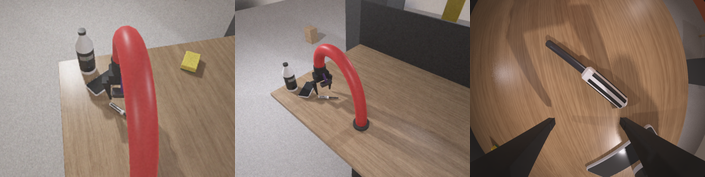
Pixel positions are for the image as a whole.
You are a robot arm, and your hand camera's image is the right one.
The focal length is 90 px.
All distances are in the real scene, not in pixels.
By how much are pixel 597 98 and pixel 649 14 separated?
0.173 meters

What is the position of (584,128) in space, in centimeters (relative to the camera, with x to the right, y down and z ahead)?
(-0.5, 5.8, 12.3)

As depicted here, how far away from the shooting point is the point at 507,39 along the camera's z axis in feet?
0.341

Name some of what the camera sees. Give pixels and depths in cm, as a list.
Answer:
- screwdriver [592,78]: 9.5 cm
- phone [617,159]: 12.4 cm

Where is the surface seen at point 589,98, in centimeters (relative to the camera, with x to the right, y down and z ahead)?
(0.2, 1.3, 11.7)

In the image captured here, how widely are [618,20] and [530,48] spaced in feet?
0.446

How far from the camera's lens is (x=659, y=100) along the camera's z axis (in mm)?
116

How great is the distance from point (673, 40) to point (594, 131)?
221mm

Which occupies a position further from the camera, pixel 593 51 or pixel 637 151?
pixel 593 51

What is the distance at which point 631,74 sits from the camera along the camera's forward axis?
11.1 cm

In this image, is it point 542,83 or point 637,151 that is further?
point 542,83

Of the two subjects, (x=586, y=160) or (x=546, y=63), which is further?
(x=586, y=160)

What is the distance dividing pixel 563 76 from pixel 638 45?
11.3 cm

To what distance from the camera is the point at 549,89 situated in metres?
0.116

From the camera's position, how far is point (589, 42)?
107 mm

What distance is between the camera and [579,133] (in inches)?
4.89

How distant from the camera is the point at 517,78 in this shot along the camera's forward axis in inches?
4.49

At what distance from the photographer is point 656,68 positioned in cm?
10.9
